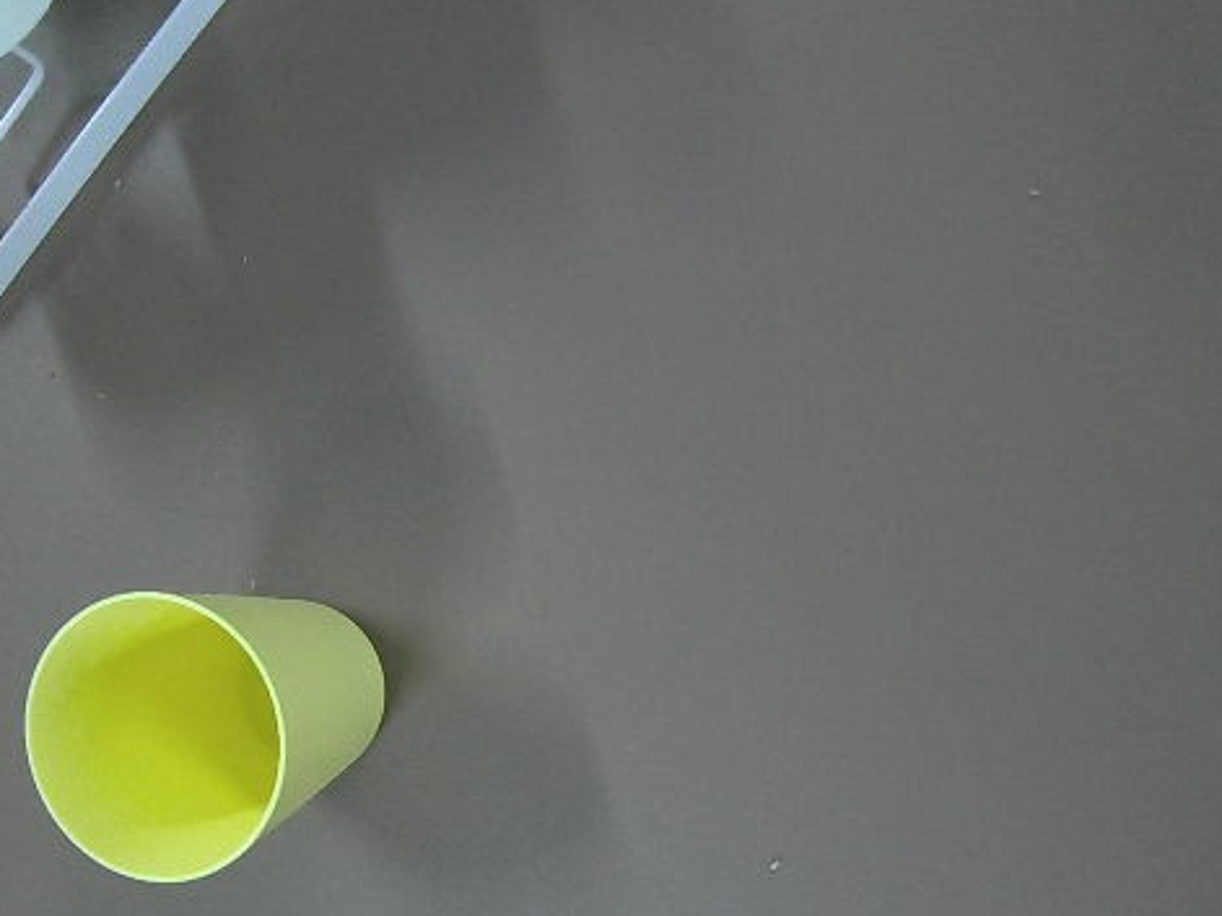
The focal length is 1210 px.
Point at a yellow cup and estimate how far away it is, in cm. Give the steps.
Location: (188, 733)
Opposite edges: (23, 733), (368, 745)
Size in pixels = √((368 - 23)² + (745 - 733)²) = 345 px
True size ≈ 9.6 cm
Depth = focal length × true size / size in pixels = 1210 × 9.6 / 345 = 33.7 cm
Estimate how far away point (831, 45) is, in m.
0.34
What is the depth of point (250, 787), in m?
0.38
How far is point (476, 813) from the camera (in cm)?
38.3
